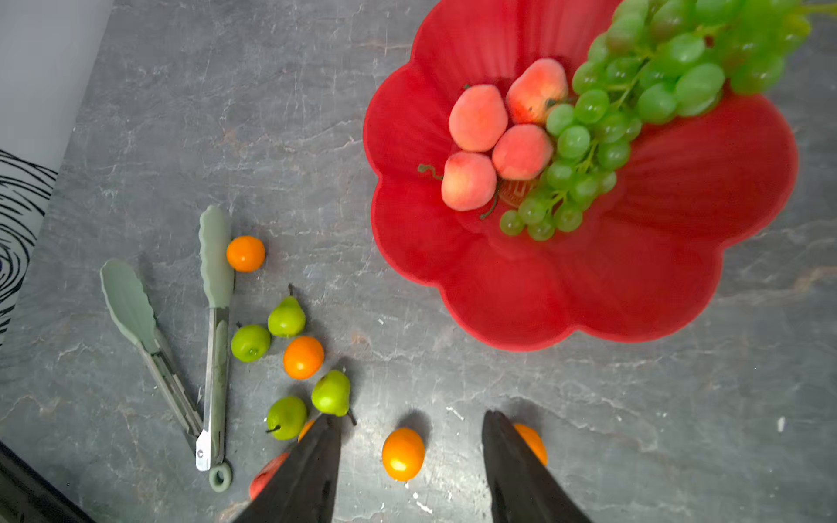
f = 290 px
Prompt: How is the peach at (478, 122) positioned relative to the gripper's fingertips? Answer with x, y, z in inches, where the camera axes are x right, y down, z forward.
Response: (1.9, -5.6, 4.4)

